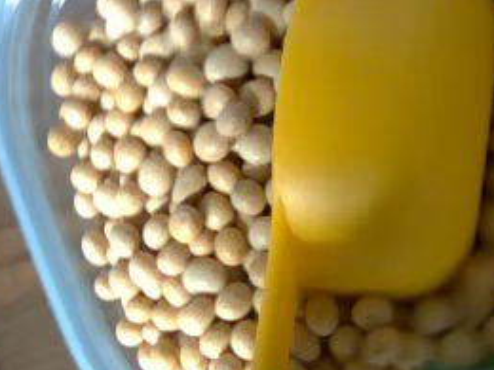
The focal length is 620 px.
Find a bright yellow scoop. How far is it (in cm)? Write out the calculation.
Location: (388, 63)
Edges: (272, 227), (469, 249)
Size in pixels = sqrt((469 - 272)**2 + (249 - 227)**2) = 198 px
Actual size ~ 3.1 cm
Distance = focal length * actual size / size in pixels = 620 * 3.1 / 198 = 9.7 cm
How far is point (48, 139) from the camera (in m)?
0.131
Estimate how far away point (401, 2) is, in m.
0.092
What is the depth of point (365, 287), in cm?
10.2
